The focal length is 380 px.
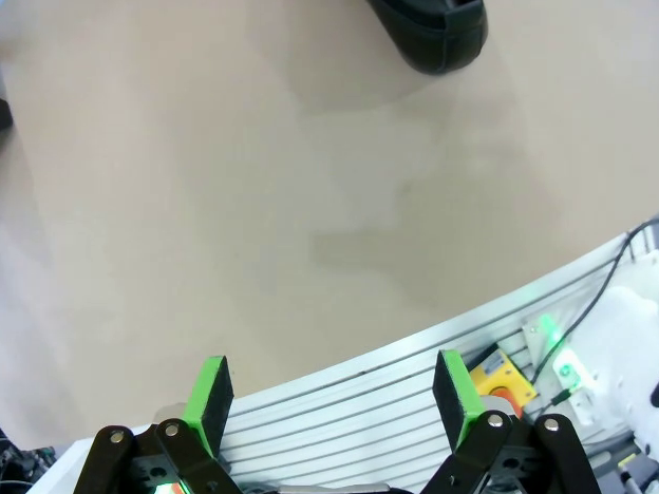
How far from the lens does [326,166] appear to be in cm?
30.3

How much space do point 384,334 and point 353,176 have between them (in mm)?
139

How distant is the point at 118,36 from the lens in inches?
11.49

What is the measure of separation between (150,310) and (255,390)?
132 mm

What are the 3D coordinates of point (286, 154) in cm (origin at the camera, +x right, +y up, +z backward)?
(-3.5, 7.5, -30.4)

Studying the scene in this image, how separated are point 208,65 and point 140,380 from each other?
0.336 meters

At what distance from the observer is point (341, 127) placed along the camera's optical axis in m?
0.294

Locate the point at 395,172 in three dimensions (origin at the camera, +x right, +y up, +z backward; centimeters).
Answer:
(5.2, 5.9, -29.7)

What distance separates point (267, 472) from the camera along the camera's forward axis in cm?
56.4

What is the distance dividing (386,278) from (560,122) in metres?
0.202

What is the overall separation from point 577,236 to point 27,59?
0.606 meters

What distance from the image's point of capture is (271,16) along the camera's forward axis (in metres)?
0.276

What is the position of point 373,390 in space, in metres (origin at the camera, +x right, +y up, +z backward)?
(0.060, -0.196, -0.500)

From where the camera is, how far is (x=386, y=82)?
0.281m

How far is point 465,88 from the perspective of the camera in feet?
0.900

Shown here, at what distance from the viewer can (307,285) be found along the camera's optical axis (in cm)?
32.9

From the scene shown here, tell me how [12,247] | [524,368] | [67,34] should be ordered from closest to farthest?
1. [67,34]
2. [12,247]
3. [524,368]

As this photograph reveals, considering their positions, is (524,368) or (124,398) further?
(524,368)

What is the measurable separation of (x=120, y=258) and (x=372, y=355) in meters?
0.326

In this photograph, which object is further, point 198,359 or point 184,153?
point 198,359

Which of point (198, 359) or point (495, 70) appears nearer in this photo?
point (495, 70)

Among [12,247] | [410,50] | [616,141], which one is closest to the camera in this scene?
[410,50]

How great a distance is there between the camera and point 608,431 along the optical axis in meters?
0.455
